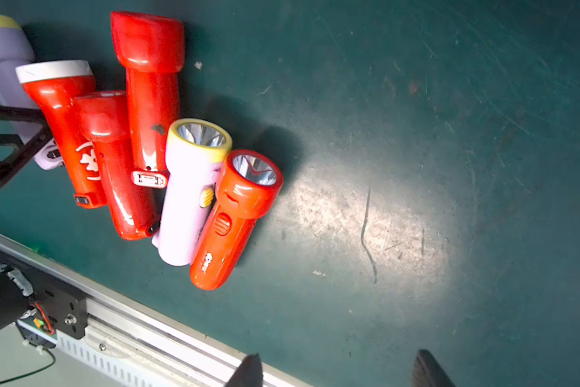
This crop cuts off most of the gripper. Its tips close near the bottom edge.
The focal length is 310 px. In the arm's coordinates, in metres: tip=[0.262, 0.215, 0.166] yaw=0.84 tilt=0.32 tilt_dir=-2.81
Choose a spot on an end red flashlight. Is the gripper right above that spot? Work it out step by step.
End red flashlight: pixel (249, 183)
Going straight down, the gripper lands at: (391, 208)
Offset right in the image ≈ -0.096 m
Offset up in the image ≈ 0.023 m
Image right, in the arm's axes = (cos(yaw), sin(yaw)) = (cos(0.84), sin(0.84)) = (0.667, 0.745)
Image up, in the arm's axes = (-sin(yaw), cos(yaw)) = (-0.745, 0.667)
Move = offset right × image right + offset up × image up = -0.096 × (0.667, 0.745) + 0.023 × (-0.745, 0.667) = (-0.081, -0.056) m
Goal = tip + move = (0.262, 0.215) + (-0.081, -0.056) = (0.181, 0.159) m
Length of the move = √((-0.081)² + (-0.056)²) = 0.098 m
Lined up (within 0.02 m)? 0.098 ≥ 0.02, so no
